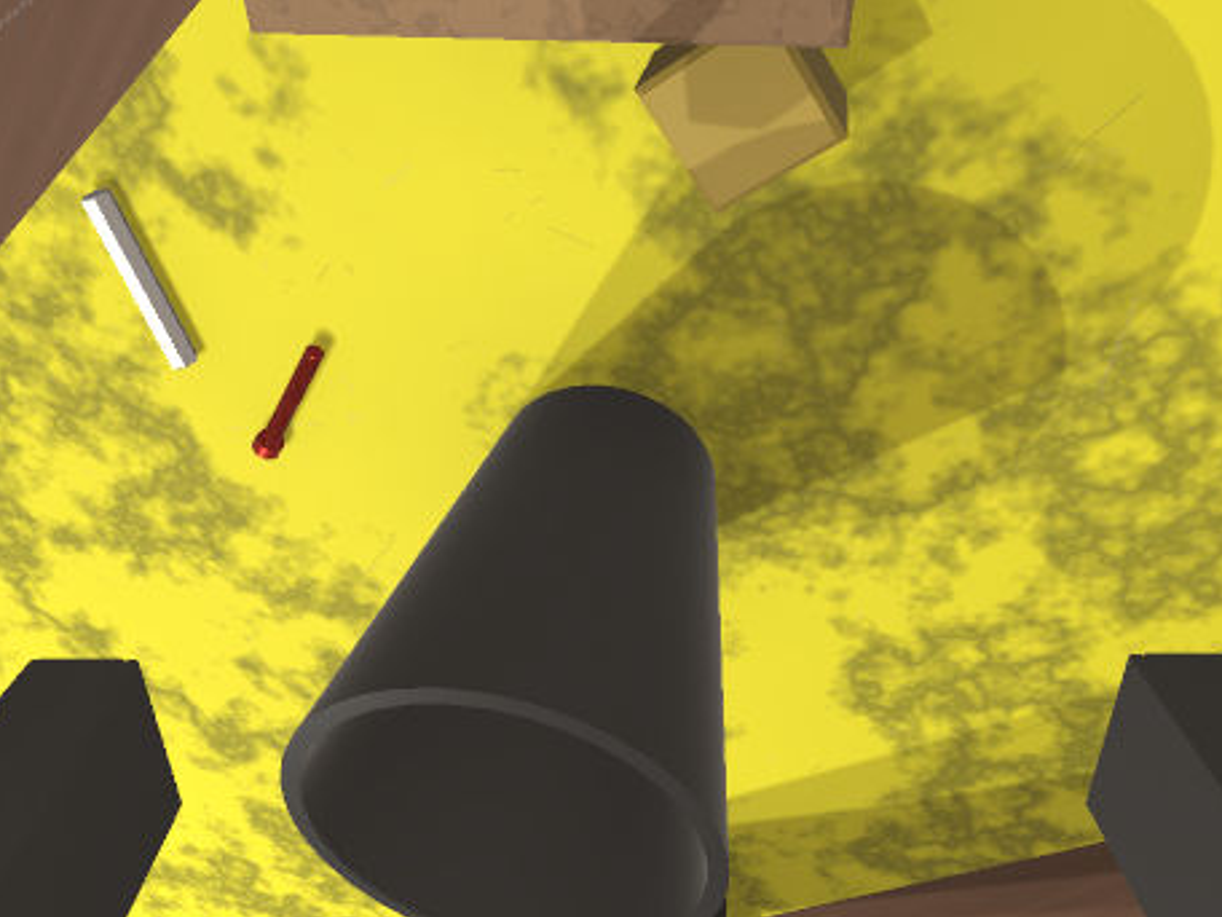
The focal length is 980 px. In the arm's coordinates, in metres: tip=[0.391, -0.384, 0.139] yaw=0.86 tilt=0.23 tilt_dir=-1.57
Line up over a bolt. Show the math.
Bolt: at (288, 406)
Where the gripper would land: (722, 253)
Offset right in the picture: about -0.089 m
Offset up in the picture: about -0.038 m
Picture right, in the arm's axes = (cos(yaw), sin(yaw)) = (cos(0.86), sin(0.86)) = (0.652, 0.758)
Picture up, in the arm's axes = (-sin(yaw), cos(yaw)) = (-0.758, 0.652)
Move = offset right * picture right + offset up * picture up = -0.089 * (0.652, 0.758) + (-0.038) * (-0.758, 0.652) = (-0.029, -0.092) m
Goal = tip + move = (0.391, -0.384) + (-0.029, -0.092) = (0.362, -0.476) m
Length of the move = sqrt((-0.029)^2 + (-0.092)^2) = 0.096 m
Lined up to begin with (within 0.02 m)? 0.096 >= 0.02, so no
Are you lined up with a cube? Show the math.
Cube: at (743, 113)
Where the gripper would land: (722, 253)
Offset right in the picture: about 0.002 m
Offset up in the picture: about 0.031 m
Picture right, in the arm's axes = (cos(yaw), sin(yaw)) = (cos(0.86), sin(0.86)) = (0.652, 0.758)
Picture up, in the arm's axes = (-sin(yaw), cos(yaw)) = (-0.758, 0.652)
Move = offset right * picture right + offset up * picture up = 0.002 * (0.652, 0.758) + 0.031 * (-0.758, 0.652) = (-0.022, 0.022) m
Goal = tip + move = (0.391, -0.384) + (-0.022, 0.022) = (0.369, -0.362) m
Length of the move = sqrt((-0.022)^2 + 0.022^2) = 0.031 m
Lined up (within 0.02 m)? 0.031 >= 0.02, so no
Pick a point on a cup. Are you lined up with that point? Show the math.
Cup: at (553, 636)
Where the gripper would land: (722, 253)
Offset right in the picture: about -0.015 m
Offset up in the picture: about -0.022 m
Picture right, in the arm's axes = (cos(yaw), sin(yaw)) = (cos(0.86), sin(0.86)) = (0.652, 0.758)
Picture up, in the arm's axes = (-sin(yaw), cos(yaw)) = (-0.758, 0.652)
Move = offset right * picture right + offset up * picture up = -0.015 * (0.652, 0.758) + (-0.022) * (-0.758, 0.652) = (0.007, -0.026) m
Goal = tip + move = (0.391, -0.384) + (0.007, -0.026) = (0.398, -0.410) m
Length of the move = sqrt(0.007^2 + (-0.026)^2) = 0.027 m
Lined up (within 0.02 m)? 0.027 >= 0.02, so no
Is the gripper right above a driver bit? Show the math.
Driver bit: at (140, 277)
Where the gripper would land: (722, 253)
Offset right in the picture: about -0.114 m
Offset up in the picture: about -0.011 m
Picture right, in the arm's axes = (cos(yaw), sin(yaw)) = (cos(0.86), sin(0.86)) = (0.652, 0.758)
Picture up, in the arm's axes = (-sin(yaw), cos(yaw)) = (-0.758, 0.652)
Move = offset right * picture right + offset up * picture up = -0.114 * (0.652, 0.758) + (-0.011) * (-0.758, 0.652) = (-0.066, -0.094) m
Goal = tip + move = (0.391, -0.384) + (-0.066, -0.094) = (0.325, -0.478) m
Length of the move = sqrt((-0.066)^2 + (-0.094)^2) = 0.115 m
Lined up (within 0.02 m)? 0.115 >= 0.02, so no
